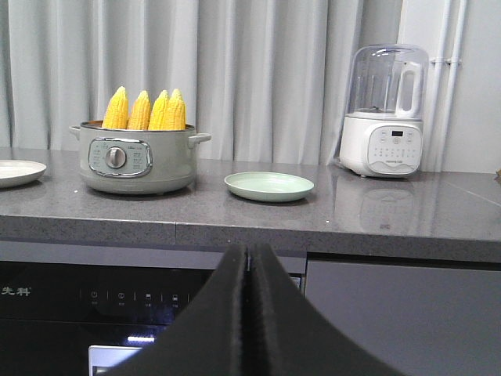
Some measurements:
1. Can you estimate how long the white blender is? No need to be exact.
14 in
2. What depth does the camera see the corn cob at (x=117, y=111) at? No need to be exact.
34 in
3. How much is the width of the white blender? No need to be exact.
9 in
